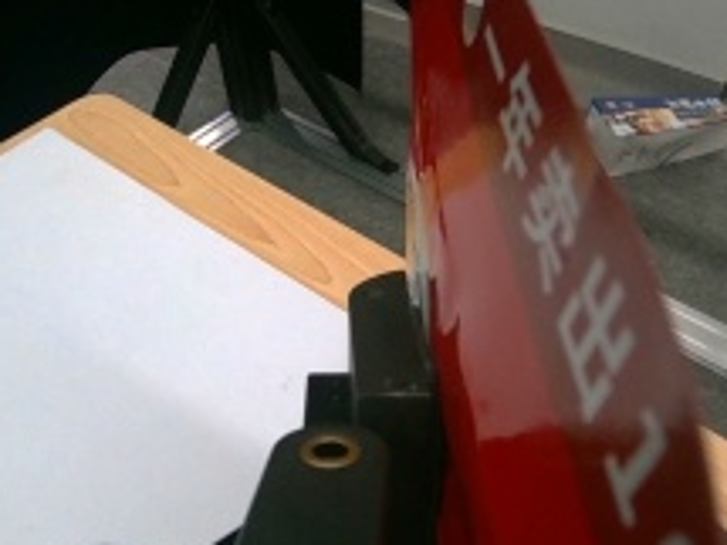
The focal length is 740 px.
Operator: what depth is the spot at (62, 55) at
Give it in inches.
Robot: 52.4 in.
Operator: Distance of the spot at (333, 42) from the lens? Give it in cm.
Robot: 138.5 cm.
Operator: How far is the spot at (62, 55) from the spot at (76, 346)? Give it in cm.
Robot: 111.0 cm.
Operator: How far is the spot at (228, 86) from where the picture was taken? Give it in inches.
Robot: 62.0 in.
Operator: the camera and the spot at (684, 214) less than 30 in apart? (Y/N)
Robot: N.
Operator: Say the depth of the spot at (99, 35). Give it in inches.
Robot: 54.0 in.
